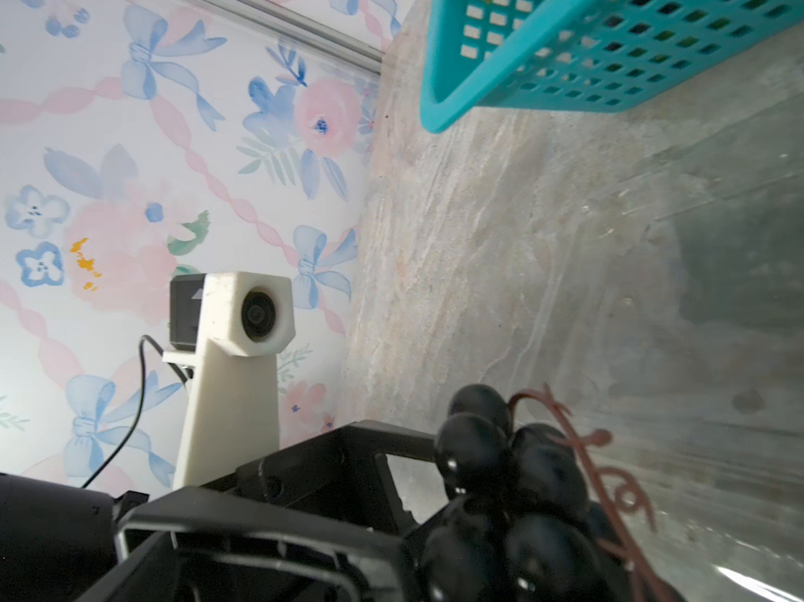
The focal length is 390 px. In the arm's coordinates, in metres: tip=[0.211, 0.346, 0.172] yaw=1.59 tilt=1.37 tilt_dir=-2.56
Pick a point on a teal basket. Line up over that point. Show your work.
Teal basket: pixel (569, 48)
Spot straight below the gripper: (784, 561)
Error right in the picture ≈ 0.046 m, ignoring height (the point only appears left of the landing spot because of the viewpoint)
Error up in the picture ≈ 0.177 m
Picture right, in the arm's axes = (cos(yaw), sin(yaw)) = (cos(1.59), sin(1.59)) = (-0.019, 1.000)
Picture up, in the arm's axes = (-sin(yaw), cos(yaw)) = (-1.000, -0.019)
Move = error right × picture right + error up × picture up = 0.046 × (-0.019, 1.000) + 0.177 × (-1.000, -0.019) = (-0.178, 0.043) m
Goal = tip + move = (0.211, 0.346) + (-0.178, 0.043) = (0.033, 0.389) m
Length of the move = √((-0.178)² + 0.043²) = 0.183 m
Already lined up (within 0.02 m)? 0.183 ≥ 0.02, so no
